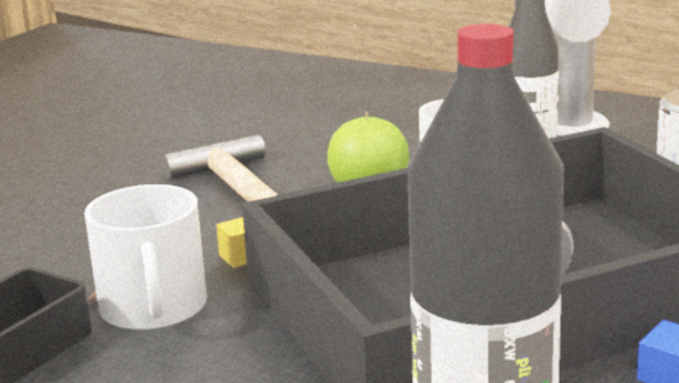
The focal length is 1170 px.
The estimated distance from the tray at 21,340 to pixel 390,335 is 30 cm.
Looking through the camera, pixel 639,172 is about 110 cm away.
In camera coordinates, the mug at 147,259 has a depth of 93 cm.
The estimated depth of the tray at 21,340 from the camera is 91 cm.
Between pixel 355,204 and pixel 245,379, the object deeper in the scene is pixel 355,204.
